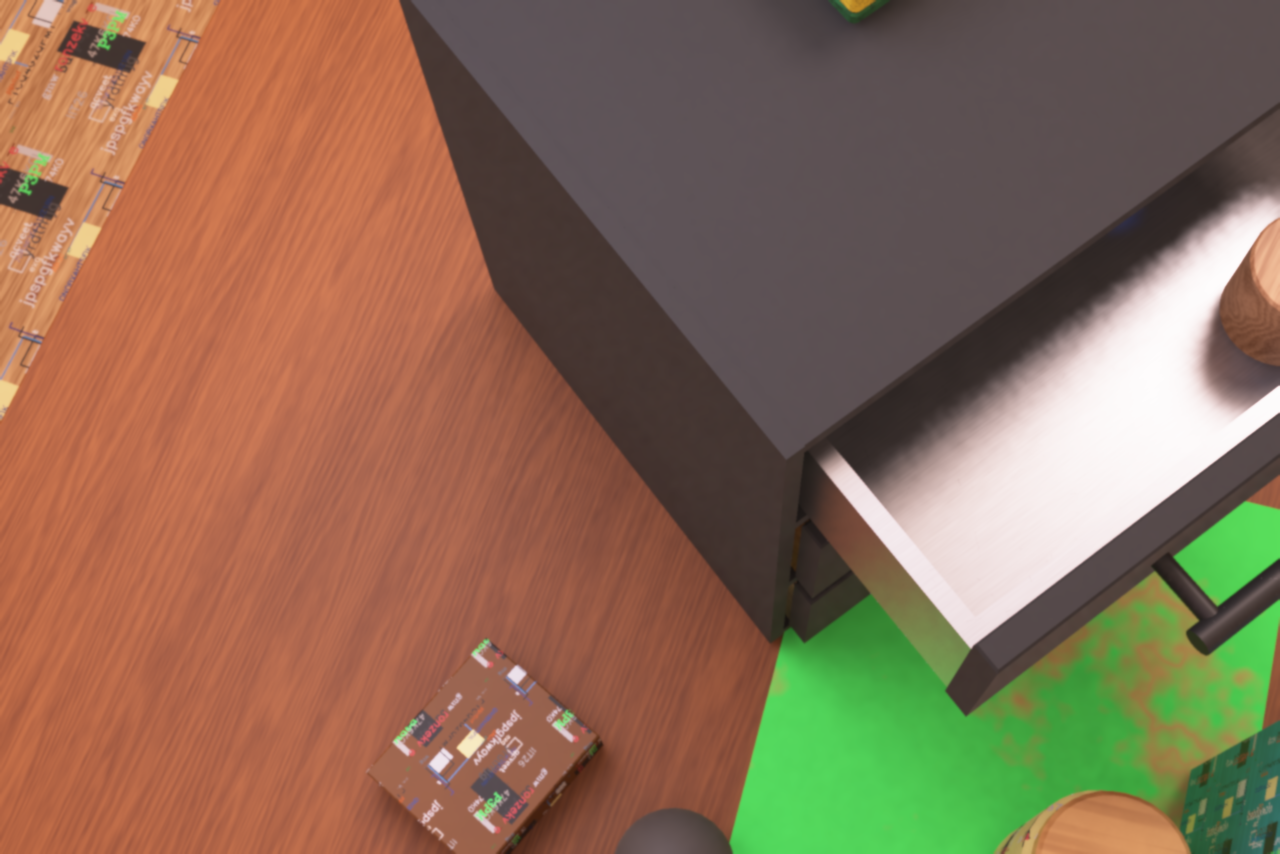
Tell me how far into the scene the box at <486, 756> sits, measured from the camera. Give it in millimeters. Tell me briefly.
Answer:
Around 768mm.
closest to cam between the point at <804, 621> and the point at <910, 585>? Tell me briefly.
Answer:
Should be the point at <910, 585>.
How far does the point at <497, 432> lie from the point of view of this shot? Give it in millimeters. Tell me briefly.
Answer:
Maybe 856mm.
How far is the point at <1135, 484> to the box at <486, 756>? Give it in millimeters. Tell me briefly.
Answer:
Roughly 326mm in a straight line.
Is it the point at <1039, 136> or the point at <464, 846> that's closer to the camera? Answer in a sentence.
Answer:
That's the point at <1039, 136>.
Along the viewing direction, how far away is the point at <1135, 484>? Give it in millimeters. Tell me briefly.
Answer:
626mm, roughly.
